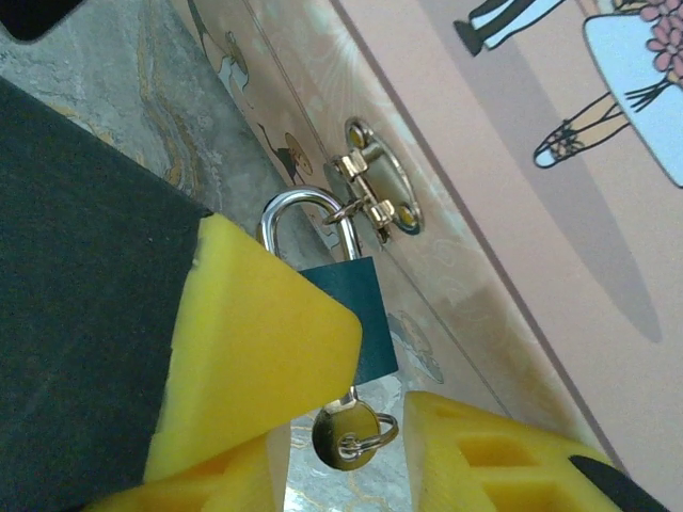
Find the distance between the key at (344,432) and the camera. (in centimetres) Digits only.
8.9

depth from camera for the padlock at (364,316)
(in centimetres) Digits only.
8.9

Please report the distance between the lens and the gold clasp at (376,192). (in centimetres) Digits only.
8.5

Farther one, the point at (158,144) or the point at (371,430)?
point at (158,144)

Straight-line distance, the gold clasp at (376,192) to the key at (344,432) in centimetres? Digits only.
5.1

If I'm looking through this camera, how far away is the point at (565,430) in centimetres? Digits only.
7.4

